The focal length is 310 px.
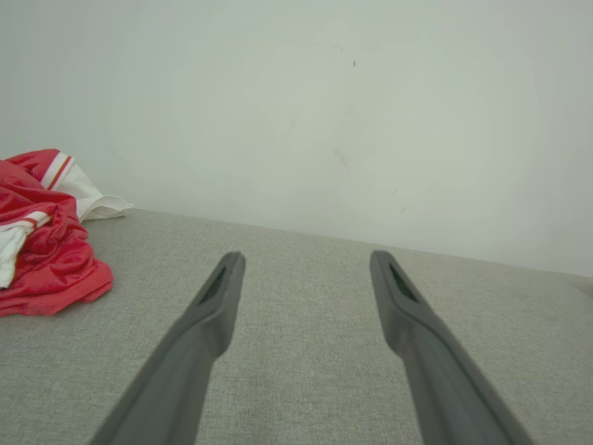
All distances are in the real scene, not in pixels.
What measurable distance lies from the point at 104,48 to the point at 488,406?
2.060 feet

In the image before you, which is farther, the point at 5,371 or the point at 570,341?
the point at 570,341

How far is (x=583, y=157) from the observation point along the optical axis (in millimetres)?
621

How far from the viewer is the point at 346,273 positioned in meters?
0.35

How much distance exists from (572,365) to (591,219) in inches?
23.22

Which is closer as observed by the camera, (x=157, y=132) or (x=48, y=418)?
(x=48, y=418)

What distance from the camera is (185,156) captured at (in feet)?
1.87

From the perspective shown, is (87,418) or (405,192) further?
(405,192)

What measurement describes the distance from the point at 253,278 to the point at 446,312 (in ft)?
0.64

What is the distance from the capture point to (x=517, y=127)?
0.59 m

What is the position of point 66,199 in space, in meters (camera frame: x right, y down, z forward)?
(-0.219, -0.022, 0.297)

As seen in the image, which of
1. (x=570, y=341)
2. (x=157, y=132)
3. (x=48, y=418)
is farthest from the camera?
(x=157, y=132)

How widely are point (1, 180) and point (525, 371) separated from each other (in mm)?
458

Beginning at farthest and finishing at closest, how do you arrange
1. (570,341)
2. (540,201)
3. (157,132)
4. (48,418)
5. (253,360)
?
1. (540,201)
2. (157,132)
3. (570,341)
4. (253,360)
5. (48,418)

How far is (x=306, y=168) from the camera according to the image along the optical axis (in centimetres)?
59.3

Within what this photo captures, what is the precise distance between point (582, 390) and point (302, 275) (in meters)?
0.26

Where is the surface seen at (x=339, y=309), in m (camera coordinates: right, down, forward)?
(0.039, 0.079, 0.289)

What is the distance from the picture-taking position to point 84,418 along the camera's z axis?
17.3cm

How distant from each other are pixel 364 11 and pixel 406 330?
553 mm

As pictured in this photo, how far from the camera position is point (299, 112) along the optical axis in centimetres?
54.8

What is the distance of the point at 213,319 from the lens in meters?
0.08

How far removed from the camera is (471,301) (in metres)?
0.35

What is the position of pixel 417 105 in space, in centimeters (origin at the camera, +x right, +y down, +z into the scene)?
(21.6, -20.9, 55.7)
